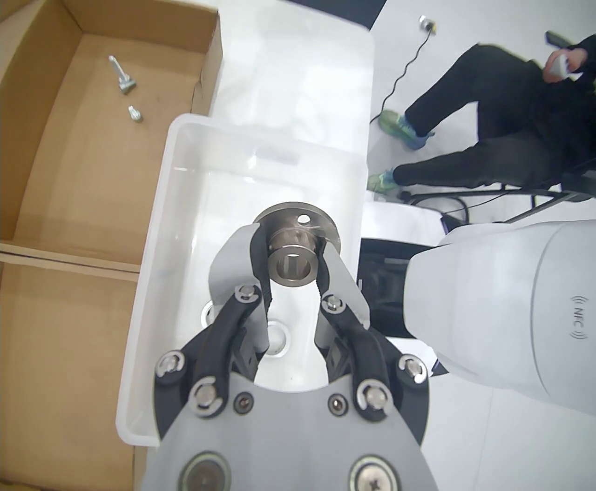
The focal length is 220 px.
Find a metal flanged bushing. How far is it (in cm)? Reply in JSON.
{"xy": [296, 229], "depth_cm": 12.4}
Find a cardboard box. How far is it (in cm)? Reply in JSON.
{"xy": [79, 169], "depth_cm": 26.6}
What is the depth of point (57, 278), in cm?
25.1
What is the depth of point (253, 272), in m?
0.10
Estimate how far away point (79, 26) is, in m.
0.27
